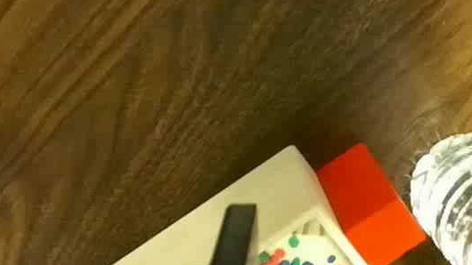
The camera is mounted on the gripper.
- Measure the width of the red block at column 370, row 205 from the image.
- I'd estimate 30 millimeters.
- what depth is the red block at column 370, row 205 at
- About 301 millimeters from the camera.
